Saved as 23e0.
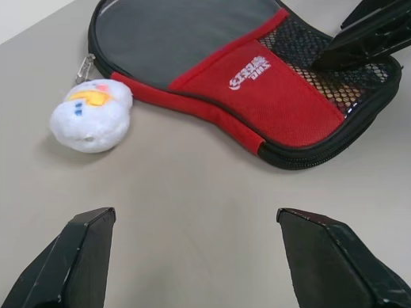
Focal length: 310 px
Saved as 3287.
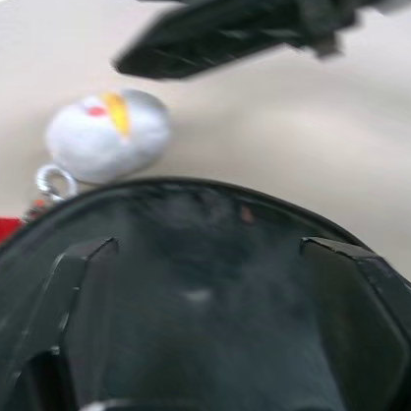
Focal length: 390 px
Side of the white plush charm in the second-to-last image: left.
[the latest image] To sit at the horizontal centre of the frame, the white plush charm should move right.
